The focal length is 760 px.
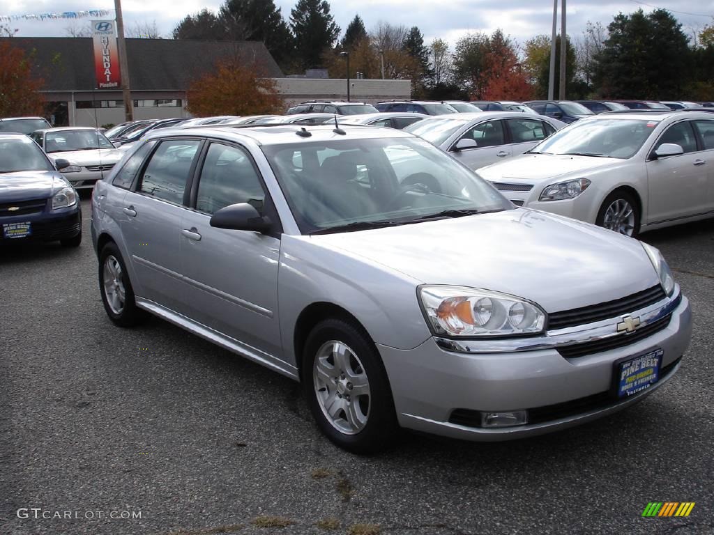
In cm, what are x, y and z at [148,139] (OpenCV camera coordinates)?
(-161, -99, 588)

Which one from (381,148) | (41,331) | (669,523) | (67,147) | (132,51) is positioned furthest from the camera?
(132,51)

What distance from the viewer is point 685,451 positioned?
3.57 metres

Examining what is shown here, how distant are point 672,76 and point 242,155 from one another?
47.2m

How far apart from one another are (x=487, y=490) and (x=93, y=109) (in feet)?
173

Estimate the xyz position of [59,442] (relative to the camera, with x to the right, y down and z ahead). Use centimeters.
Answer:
(-154, 91, 391)

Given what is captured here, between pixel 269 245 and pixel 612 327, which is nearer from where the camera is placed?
pixel 612 327

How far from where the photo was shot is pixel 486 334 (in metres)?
3.17

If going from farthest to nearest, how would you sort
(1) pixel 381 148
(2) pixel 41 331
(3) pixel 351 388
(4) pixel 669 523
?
(2) pixel 41 331 > (1) pixel 381 148 > (3) pixel 351 388 > (4) pixel 669 523

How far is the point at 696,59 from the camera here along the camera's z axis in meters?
48.6

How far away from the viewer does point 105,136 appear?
57.4 ft

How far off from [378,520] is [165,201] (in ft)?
9.61

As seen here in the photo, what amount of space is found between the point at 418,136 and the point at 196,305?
1900 millimetres

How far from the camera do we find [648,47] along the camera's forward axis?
46094 millimetres

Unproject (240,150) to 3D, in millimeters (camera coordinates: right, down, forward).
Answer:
(-711, -711, 4613)

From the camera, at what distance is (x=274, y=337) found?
13.4 ft

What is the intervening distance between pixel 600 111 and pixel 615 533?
28.2 metres

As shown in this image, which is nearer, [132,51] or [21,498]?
[21,498]

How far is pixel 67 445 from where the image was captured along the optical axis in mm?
3877

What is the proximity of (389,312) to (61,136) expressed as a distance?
51.5ft

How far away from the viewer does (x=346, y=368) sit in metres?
3.60

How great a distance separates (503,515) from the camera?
10.0 ft

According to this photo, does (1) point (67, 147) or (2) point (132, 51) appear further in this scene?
(2) point (132, 51)
